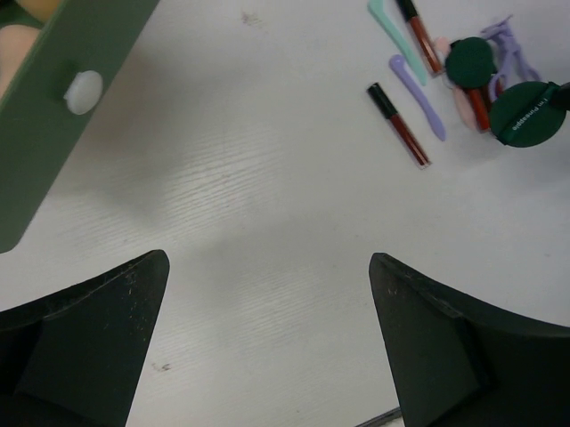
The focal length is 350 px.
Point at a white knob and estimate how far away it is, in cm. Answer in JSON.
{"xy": [85, 91], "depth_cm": 15.4}
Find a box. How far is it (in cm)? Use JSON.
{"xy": [53, 116], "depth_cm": 15.2}
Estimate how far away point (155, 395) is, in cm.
33.7
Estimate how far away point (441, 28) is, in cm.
37.1
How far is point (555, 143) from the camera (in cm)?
39.3
